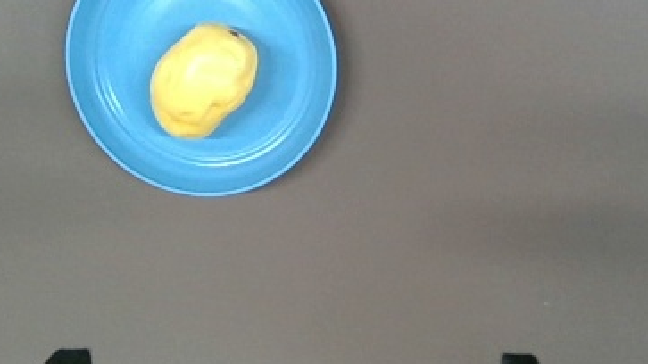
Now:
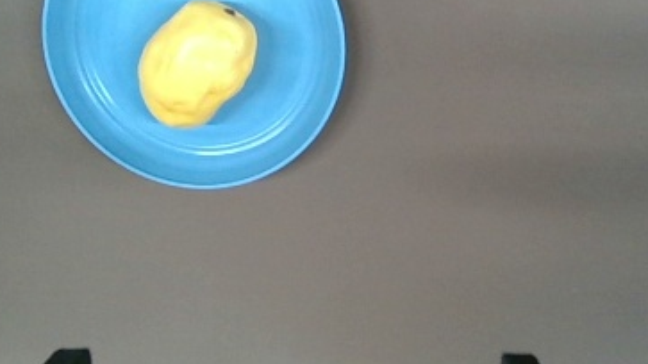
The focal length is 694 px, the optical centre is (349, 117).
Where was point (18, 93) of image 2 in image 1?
[39, 105]
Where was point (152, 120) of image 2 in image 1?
[160, 132]
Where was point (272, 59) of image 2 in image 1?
[271, 79]
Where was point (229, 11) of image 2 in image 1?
[233, 33]
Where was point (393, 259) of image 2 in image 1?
[377, 269]
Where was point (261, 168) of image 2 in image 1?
[257, 178]
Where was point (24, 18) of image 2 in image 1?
[48, 37]
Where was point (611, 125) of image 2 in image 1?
[577, 147]
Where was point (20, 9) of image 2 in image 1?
[46, 29]
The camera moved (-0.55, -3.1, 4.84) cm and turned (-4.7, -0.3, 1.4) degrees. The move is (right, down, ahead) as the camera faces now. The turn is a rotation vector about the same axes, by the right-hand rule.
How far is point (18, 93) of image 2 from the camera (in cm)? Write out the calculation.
In image 1: (39, 105)
Lens distortion: small
Corrected for the turn = (39, 105) rotated by (4.7, 0.3, -1.4) degrees = (41, 56)
Disparity in y = 56 - 93 = -37 px
Pixels from centre = 56 - 117 = -61 px
Depth = (focal length * move down - pixels from centre * move ahead) / disparity = (694 * (-3.1) - (-61) * 4.84) / (-37) = (-2151.4 - (-295.24)) / (-37) = -1856.16 / (-37) = 50.2 cm
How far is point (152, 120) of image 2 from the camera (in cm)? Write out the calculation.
In image 1: (160, 132)
Lens distortion: small
Corrected for the turn = (160, 132) rotated by (4.7, 0.3, -1.4) degrees = (163, 80)
Disparity in y = 80 - 120 = -40 px
Pixels from centre = 80 - 117 = -37 px
Depth = (focal length * move down - pixels from centre * move ahead) / disparity = (694 * (-3.1) - (-37) * 4.84) / (-40) = (-2151.4 - (-179.08)) / (-40) = -1972.32 / (-40) = 49.3 cm
